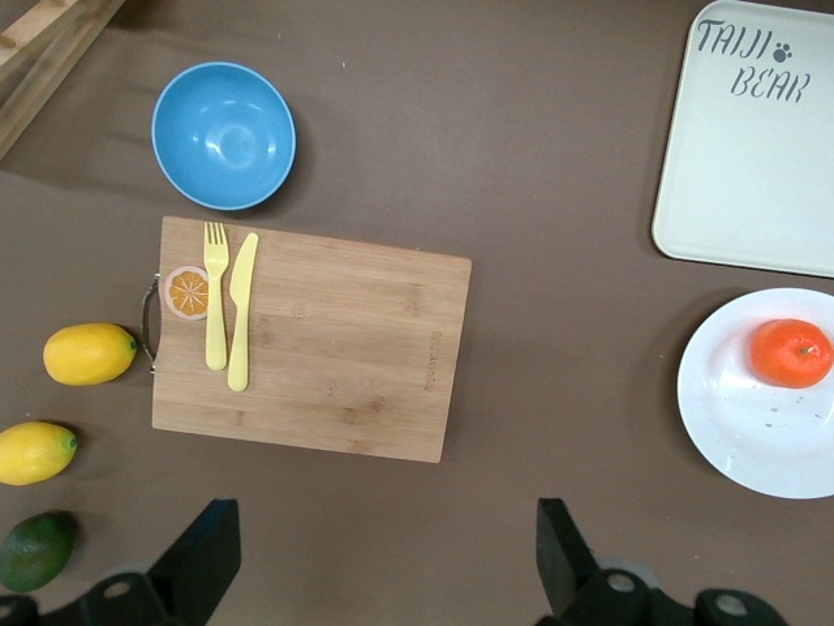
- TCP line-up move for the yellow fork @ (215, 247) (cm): left 20.6 and up 10.4
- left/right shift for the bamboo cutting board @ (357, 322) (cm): left 6.0
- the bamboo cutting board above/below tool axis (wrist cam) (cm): up 2.3
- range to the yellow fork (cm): 52.7
